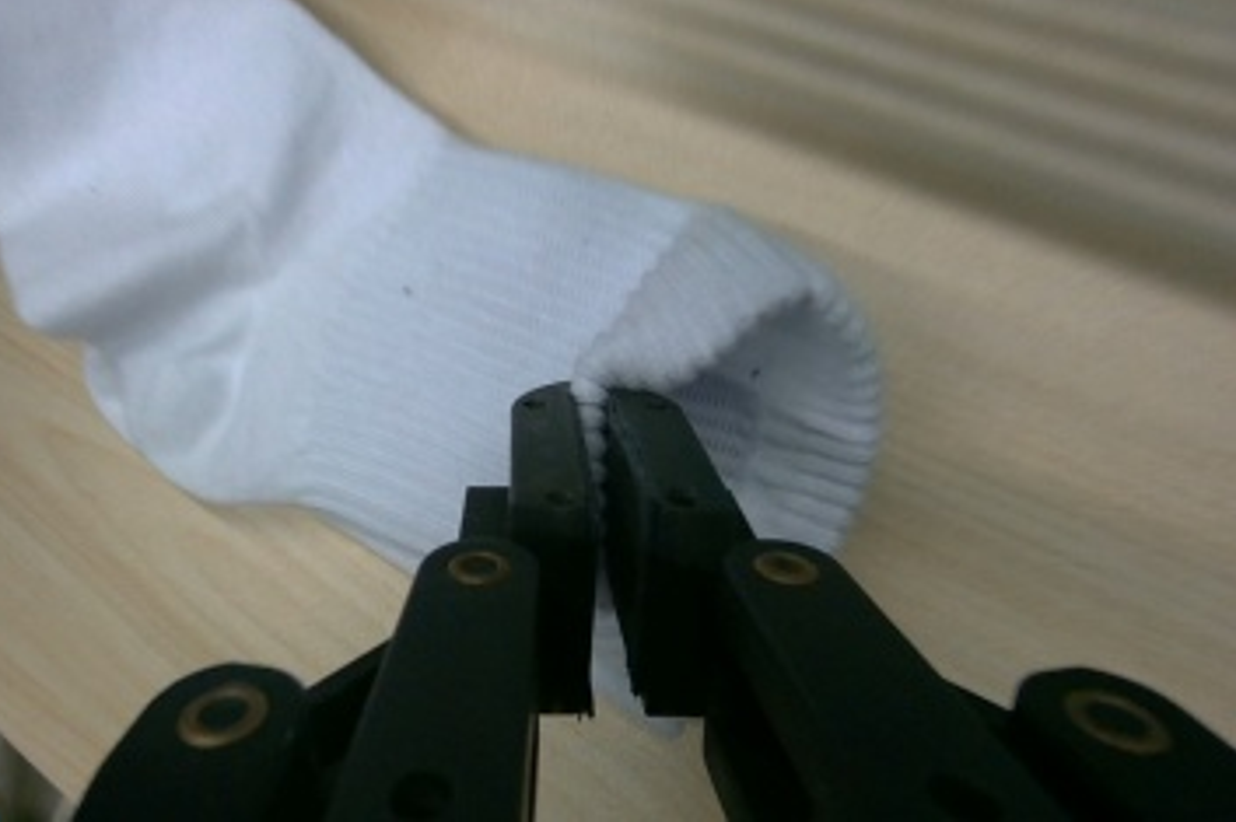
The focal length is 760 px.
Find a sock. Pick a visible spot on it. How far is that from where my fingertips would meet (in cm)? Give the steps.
Where the fingertips would meet: pixel (584, 445), depth ≈ 11.2 cm
Sock: pixel (327, 274), depth ≈ 13.8 cm
Forward = object depth - fingertip depth = 13.8 - 11.2 = 2.6 cm
Right of the fingertips ≈ -4.4 cm
Down from the fingertips ≈ -2.9 cm
Total distance = sqrt(forward^2 + right^2 + down^2) = sqrt(2.6^2 + (-4.4)^2 + (-2.9)^2) = 5.9 cm
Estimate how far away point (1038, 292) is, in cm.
11.6
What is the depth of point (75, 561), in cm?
17.3
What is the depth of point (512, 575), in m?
0.067
